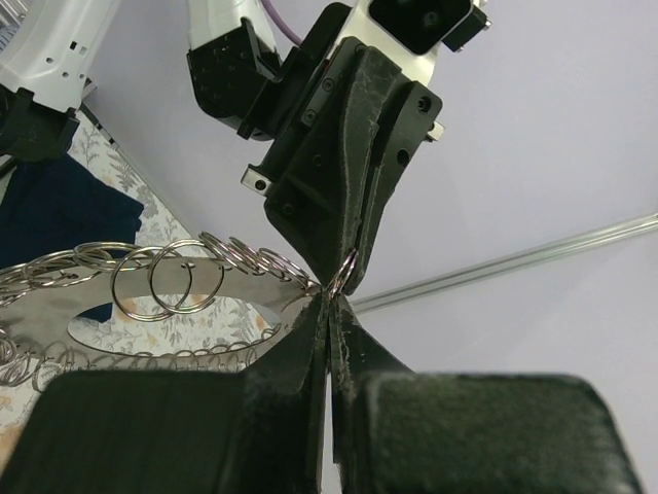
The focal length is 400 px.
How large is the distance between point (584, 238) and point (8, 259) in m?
1.06

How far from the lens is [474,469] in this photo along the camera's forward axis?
0.03 m

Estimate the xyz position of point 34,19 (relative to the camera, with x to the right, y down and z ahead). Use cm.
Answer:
(-28.5, -22.2, 38.1)

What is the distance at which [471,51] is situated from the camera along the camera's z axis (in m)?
0.67

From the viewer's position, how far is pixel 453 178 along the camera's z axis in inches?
32.66

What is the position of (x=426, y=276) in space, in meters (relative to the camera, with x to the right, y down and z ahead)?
(0.235, 0.062, 1.012)

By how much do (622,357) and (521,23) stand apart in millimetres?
619

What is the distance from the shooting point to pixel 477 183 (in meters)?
0.84

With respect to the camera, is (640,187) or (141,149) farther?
(640,187)

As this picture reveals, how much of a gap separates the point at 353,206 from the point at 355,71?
0.07 metres

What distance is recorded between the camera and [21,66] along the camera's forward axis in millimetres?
378

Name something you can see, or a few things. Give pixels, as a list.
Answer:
- keyring (165, 278)

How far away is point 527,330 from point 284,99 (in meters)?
0.76

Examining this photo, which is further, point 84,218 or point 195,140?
point 195,140

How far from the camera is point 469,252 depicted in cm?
96.0

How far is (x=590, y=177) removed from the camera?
0.83 m

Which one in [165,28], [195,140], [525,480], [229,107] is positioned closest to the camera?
[525,480]

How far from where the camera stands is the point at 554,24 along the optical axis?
2.110ft
